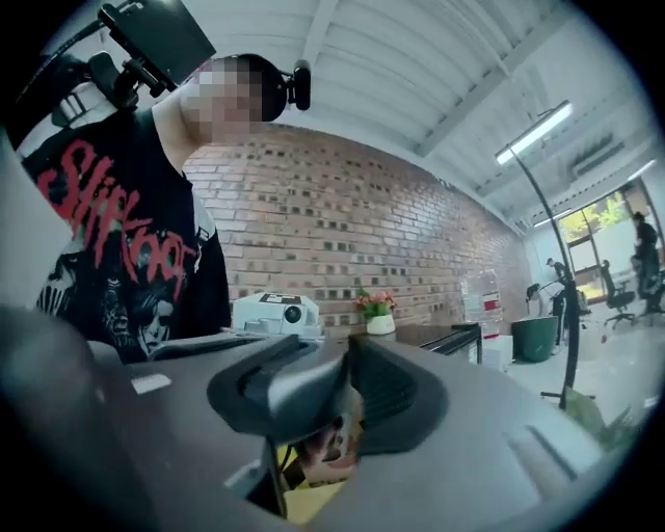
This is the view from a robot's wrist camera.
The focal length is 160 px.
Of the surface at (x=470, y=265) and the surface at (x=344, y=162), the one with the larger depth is the surface at (x=470, y=265).
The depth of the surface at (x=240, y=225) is 66.5 cm.
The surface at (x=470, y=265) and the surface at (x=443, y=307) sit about 67.6 cm from each other.
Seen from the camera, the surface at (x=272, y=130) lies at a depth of 89.6 cm.
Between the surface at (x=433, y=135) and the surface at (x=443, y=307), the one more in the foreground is the surface at (x=443, y=307).
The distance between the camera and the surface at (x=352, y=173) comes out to 99.8 cm.
